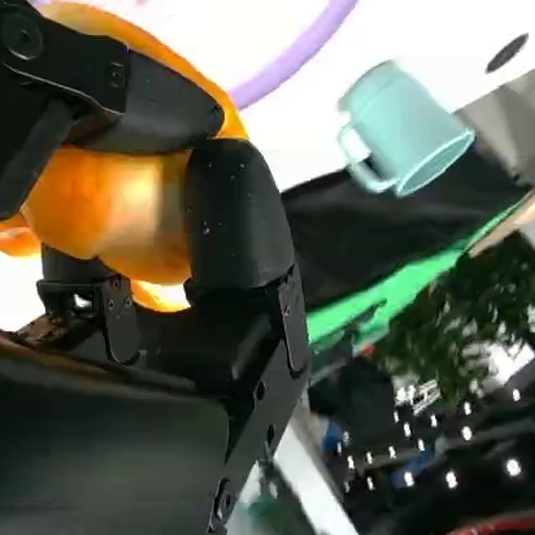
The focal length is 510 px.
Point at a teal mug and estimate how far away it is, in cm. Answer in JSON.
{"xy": [414, 138], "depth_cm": 41.2}
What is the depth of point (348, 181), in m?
0.907
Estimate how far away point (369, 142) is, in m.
0.441
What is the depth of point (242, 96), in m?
0.319
